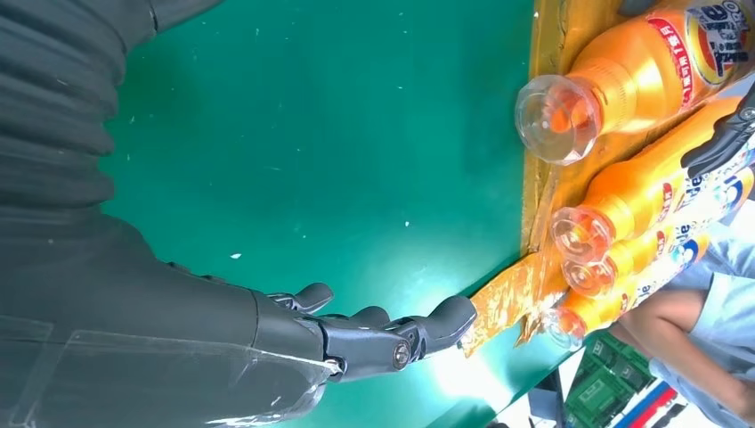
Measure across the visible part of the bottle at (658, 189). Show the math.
Actual span ~ 6.7 cm
Edge pixels: (637, 155), (672, 212)
Span in pixels = sqrt((672 - 637)**2 + (212 - 155)**2) = 67 px
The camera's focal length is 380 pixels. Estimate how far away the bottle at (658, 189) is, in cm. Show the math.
Depth = focal length * actual span / span in pixels = 380 * 6.7 / 67 = 38.0 cm
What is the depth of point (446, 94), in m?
0.258
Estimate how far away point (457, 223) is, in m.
0.338
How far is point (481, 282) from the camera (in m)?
0.418
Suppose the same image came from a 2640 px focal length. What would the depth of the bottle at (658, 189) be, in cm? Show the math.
Depth = focal length * actual span / span in pixels = 2640 * 6.7 / 67 = 264.0 cm
